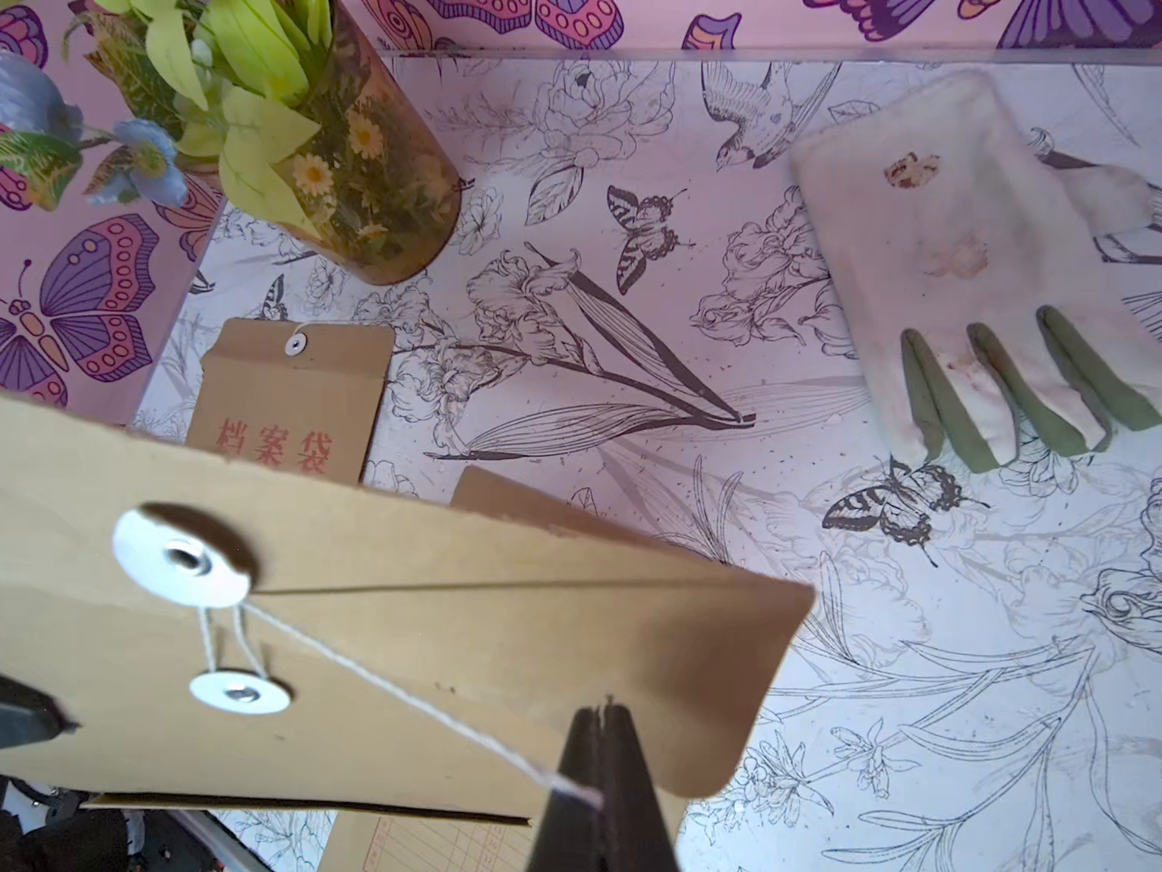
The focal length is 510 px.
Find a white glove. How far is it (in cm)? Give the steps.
Pixel: (987, 277)
Endpoints: (936, 79), (1063, 456)
Apparent size = sqrt((1063 - 936)^2 + (456 - 79)^2) = 398 px
Real size: about 25.6 cm
Depth = focal length * real size / apparent size = 510 * 25.6 / 398 = 32.8 cm
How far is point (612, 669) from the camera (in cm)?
10.9
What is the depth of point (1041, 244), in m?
0.31
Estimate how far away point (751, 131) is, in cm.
40.8
